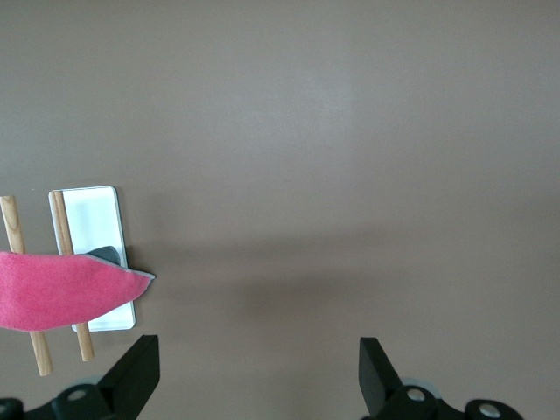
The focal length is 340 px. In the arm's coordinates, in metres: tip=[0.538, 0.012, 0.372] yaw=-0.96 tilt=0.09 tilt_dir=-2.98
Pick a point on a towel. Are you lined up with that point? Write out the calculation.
Towel: at (49, 292)
Spot straight below the gripper: (285, 213)
Error right in the image ≈ -0.294 m
Error up in the image ≈ -0.073 m
Image right, in the arm's axes = (cos(yaw), sin(yaw)) = (cos(-0.96), sin(-0.96)) = (0.574, -0.819)
Image up, in the arm's axes = (-sin(yaw), cos(yaw)) = (0.819, 0.574)
Move = error right × image right + error up × image up = -0.294 × (0.574, -0.819) + (-0.073) × (0.819, 0.574) = (-0.229, 0.199) m
Target = tip + move = (0.538, 0.012) + (-0.229, 0.199) = (0.309, 0.211) m
Length of the move = √((-0.229)² + 0.199²) = 0.303 m
Lined up (within 0.02 m)? 0.303 ≥ 0.02, so no
